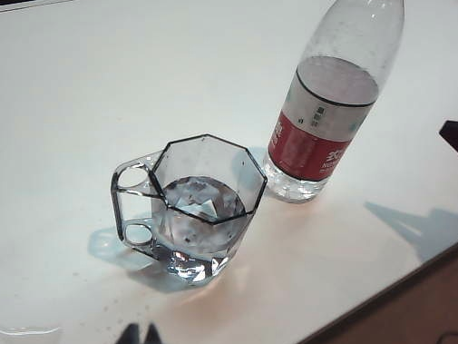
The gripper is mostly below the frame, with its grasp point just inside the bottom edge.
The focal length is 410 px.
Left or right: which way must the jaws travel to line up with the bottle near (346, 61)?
right
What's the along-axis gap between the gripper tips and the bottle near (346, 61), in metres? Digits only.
0.245
